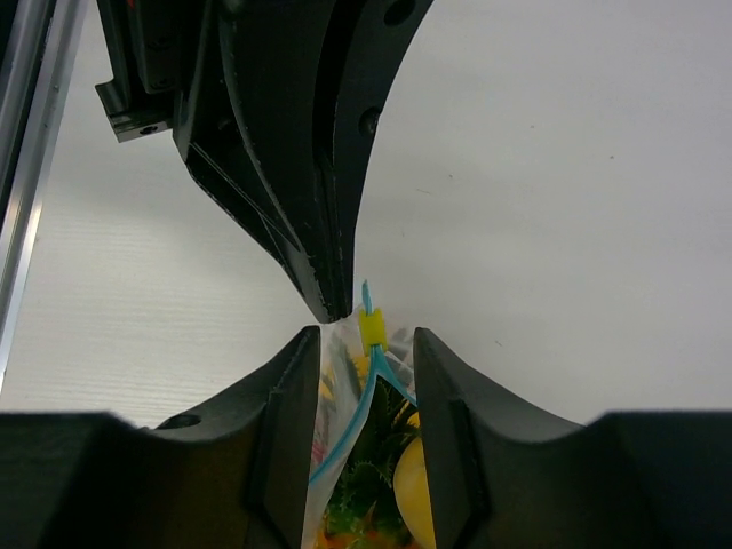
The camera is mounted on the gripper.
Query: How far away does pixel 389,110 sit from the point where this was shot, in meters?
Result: 0.424 meters
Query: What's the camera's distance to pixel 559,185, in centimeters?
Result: 44.3 centimeters
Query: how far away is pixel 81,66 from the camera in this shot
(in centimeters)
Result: 38.0 centimeters
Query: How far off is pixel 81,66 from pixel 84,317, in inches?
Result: 8.5 inches
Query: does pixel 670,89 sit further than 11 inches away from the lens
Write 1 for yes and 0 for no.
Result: 1
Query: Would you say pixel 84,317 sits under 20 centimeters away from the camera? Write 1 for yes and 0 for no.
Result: 0
